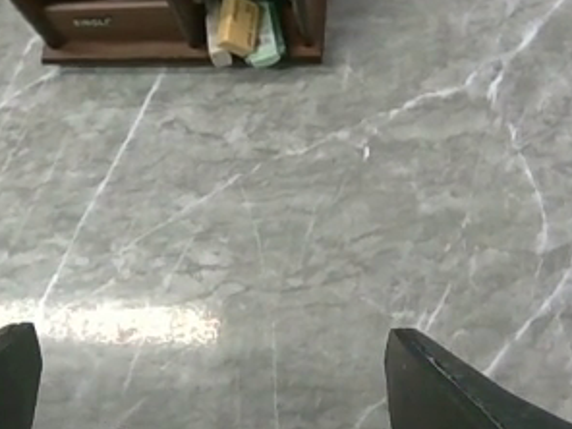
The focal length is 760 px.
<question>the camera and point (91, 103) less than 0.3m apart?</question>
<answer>No</answer>
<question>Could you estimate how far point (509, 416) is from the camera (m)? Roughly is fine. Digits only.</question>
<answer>0.10</answer>
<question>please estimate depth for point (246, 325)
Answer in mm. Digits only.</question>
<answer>469</answer>
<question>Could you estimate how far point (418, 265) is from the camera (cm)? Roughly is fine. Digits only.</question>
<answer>47</answer>
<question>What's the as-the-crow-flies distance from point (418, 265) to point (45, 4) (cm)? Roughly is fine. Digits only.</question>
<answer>29</answer>
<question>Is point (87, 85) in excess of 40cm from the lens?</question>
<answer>Yes</answer>
